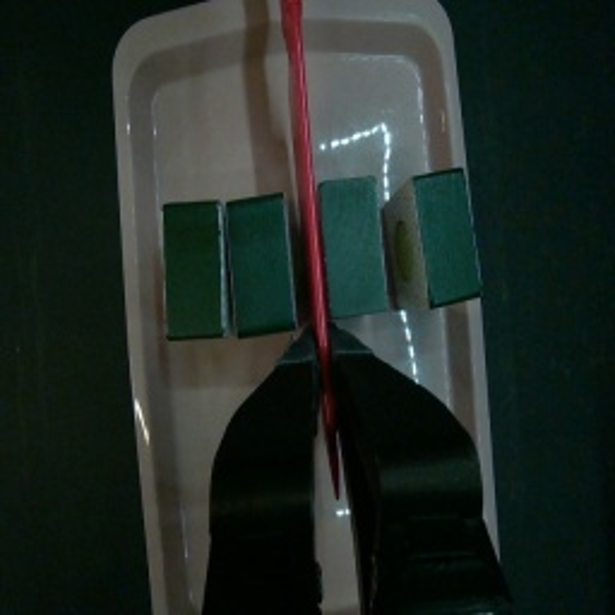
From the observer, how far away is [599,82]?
0.195 metres

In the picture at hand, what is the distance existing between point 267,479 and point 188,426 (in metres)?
0.114

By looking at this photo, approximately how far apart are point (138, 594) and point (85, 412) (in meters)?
0.067

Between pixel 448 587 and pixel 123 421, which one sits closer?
pixel 448 587

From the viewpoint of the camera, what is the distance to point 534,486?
0.592 feet

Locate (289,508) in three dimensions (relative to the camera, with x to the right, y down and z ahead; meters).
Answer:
(-0.003, 0.028, 0.071)

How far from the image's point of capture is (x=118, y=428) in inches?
6.87

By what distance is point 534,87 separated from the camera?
193mm

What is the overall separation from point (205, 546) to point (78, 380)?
0.083m

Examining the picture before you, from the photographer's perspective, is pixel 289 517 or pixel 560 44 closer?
pixel 289 517

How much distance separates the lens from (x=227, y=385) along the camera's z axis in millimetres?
177

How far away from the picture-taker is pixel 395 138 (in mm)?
185

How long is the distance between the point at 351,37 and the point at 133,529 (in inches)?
7.94

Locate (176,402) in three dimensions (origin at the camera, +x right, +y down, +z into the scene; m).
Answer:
(-0.060, 0.032, 0.173)

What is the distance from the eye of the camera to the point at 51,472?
17.2cm

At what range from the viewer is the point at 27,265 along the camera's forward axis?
176mm

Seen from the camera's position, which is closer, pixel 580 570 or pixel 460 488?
pixel 460 488
